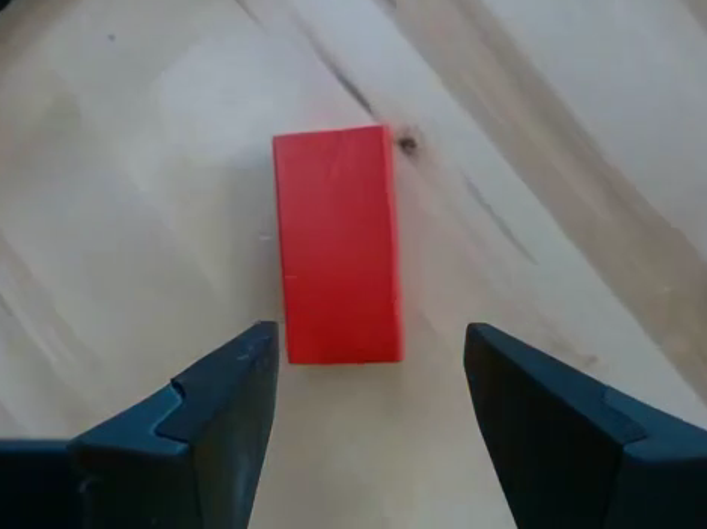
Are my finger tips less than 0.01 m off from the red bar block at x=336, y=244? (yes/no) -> No.
